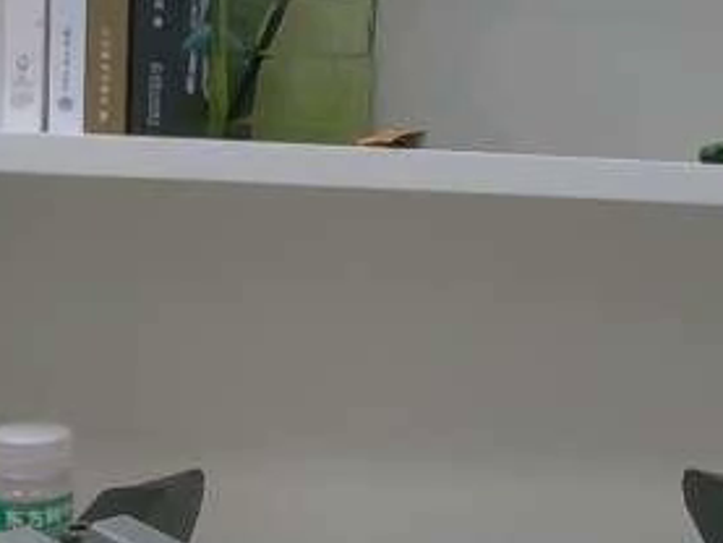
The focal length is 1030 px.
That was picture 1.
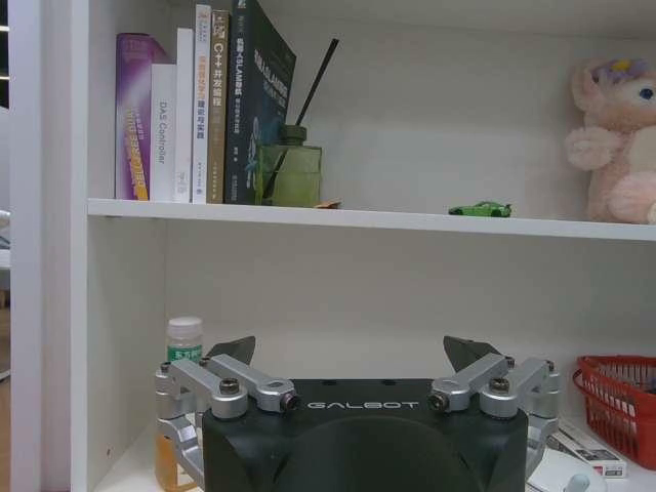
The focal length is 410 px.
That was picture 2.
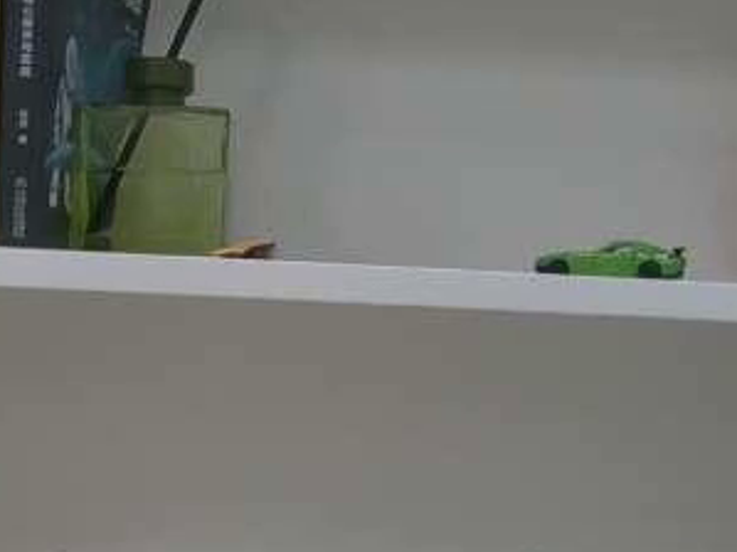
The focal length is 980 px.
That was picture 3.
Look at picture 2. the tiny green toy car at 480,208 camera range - 0.544 meters
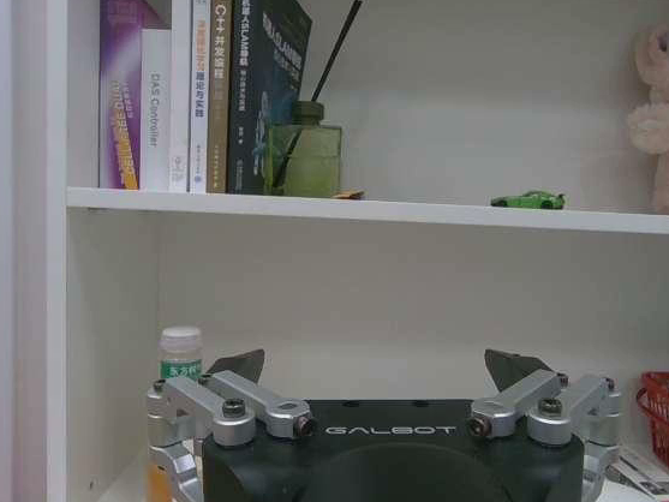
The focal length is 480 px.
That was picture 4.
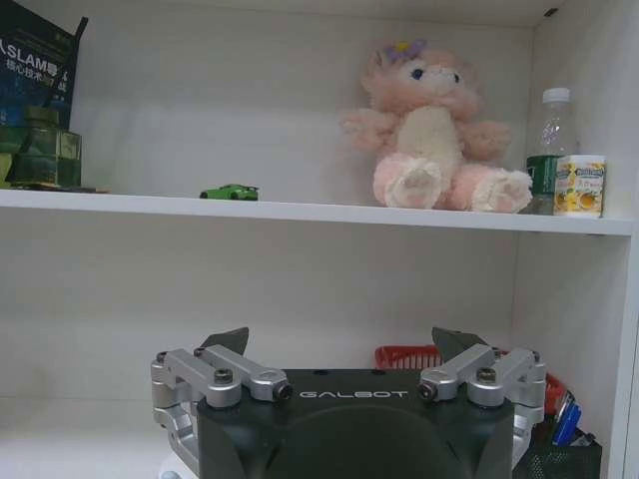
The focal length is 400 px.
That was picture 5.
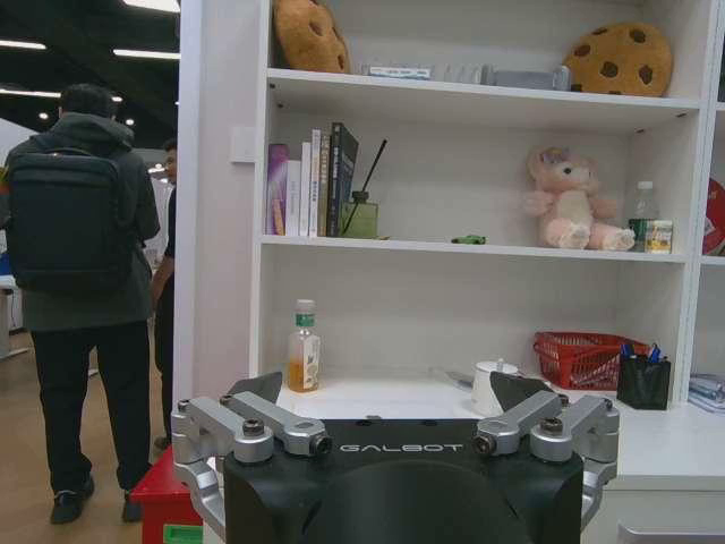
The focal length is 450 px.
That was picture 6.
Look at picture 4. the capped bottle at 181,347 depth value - 0.486 meters
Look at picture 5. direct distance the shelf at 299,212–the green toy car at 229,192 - 0.125 meters
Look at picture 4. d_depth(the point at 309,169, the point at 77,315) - 0.081 meters
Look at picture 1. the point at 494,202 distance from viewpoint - 0.650 meters
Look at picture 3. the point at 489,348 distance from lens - 0.715 meters
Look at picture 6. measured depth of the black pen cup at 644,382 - 0.968 meters
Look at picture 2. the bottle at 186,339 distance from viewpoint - 0.482 meters
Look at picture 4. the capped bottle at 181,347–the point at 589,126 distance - 0.631 meters
